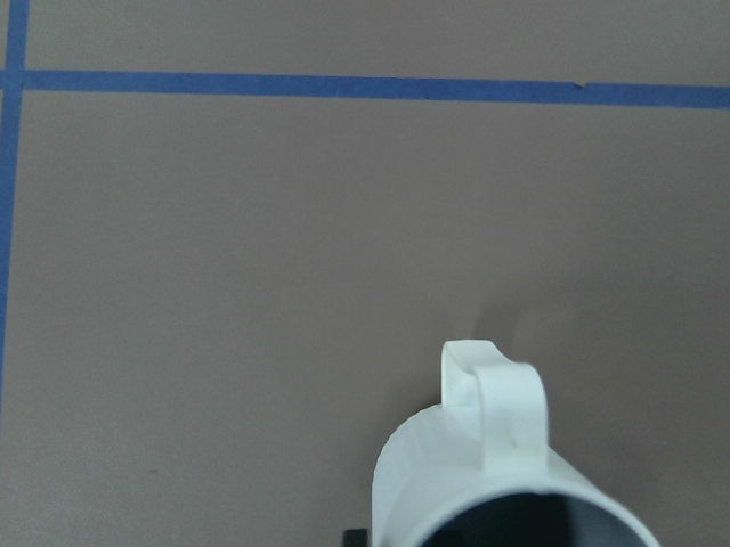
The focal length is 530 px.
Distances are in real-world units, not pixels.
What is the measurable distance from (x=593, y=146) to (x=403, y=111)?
0.085 metres

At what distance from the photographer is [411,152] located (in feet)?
0.788

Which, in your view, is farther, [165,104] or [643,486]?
[165,104]

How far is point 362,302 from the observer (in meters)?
0.241

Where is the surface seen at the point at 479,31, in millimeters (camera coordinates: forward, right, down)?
(238, 51, -110)

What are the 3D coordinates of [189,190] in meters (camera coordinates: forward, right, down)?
(0.249, -0.082, -0.040)

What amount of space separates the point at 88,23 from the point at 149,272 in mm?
124

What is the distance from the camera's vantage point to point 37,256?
0.835 feet

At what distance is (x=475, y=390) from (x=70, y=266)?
7.72 inches

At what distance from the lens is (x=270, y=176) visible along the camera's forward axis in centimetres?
24.5

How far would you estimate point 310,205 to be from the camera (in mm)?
244

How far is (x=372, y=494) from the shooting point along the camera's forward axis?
0.764ft

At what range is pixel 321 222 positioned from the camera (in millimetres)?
243

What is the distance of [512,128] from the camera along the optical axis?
9.31 inches

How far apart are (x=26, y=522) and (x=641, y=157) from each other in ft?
1.087

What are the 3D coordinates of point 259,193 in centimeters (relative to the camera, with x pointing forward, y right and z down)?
(24.6, -4.9, -3.9)

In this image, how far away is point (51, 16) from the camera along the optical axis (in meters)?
0.256

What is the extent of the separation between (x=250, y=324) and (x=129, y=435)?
79 millimetres

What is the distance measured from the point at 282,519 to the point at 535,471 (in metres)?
0.123
